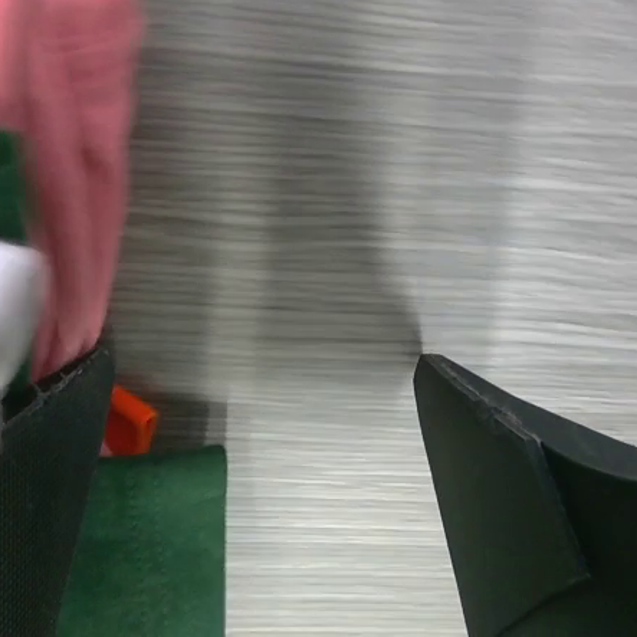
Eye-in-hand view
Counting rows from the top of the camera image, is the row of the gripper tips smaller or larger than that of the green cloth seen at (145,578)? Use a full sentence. The row number is smaller for the gripper tips.
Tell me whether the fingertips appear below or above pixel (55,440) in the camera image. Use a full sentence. In the camera image, the fingertips are above pixel (55,440).
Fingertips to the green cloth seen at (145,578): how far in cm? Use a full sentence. The gap between the jaw tips and the green cloth seen at (145,578) is about 6 cm.
